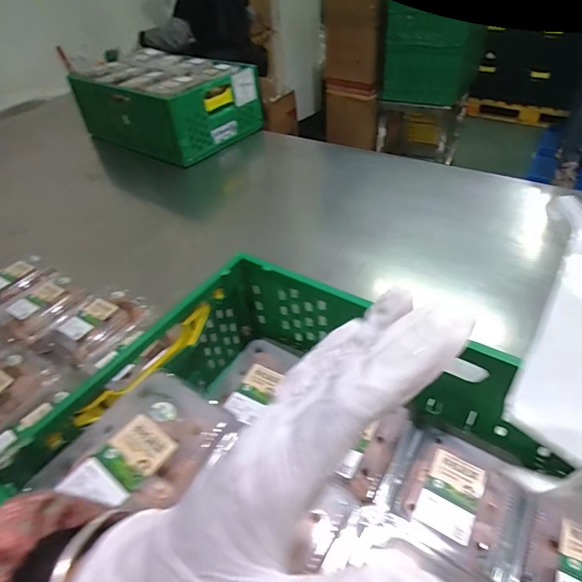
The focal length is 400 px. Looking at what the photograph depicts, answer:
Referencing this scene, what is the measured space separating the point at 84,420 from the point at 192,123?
1.005 metres

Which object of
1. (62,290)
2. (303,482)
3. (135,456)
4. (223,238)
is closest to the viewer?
(303,482)

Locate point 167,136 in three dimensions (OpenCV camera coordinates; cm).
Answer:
(-36.9, -46.1, 118.6)

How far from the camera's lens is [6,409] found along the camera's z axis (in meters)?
0.618

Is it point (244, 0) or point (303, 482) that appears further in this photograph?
point (244, 0)

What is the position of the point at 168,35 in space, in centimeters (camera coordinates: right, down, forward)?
(-54.7, -113.9, 177.3)

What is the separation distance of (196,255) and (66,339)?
33.84 inches

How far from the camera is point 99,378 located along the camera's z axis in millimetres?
444

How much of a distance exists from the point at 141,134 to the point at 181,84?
0.682 ft

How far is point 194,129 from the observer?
1.225 meters

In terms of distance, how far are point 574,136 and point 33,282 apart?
251.1cm

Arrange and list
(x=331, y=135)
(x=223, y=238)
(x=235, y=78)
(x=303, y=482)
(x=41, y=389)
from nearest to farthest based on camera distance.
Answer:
(x=303, y=482) → (x=41, y=389) → (x=235, y=78) → (x=223, y=238) → (x=331, y=135)

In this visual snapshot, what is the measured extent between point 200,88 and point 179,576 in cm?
127.8

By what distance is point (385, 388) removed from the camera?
12.9 centimetres

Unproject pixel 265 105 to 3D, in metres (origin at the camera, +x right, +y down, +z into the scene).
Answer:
(-0.158, -1.144, 2.450)

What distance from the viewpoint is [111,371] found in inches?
17.90

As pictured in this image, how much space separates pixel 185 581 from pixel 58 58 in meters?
2.246

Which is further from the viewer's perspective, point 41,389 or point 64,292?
point 64,292

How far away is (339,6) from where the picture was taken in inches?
83.46

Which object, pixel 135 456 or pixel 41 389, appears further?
pixel 41 389

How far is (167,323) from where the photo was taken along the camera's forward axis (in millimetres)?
503

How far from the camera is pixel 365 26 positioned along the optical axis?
215.3cm

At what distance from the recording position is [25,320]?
734mm
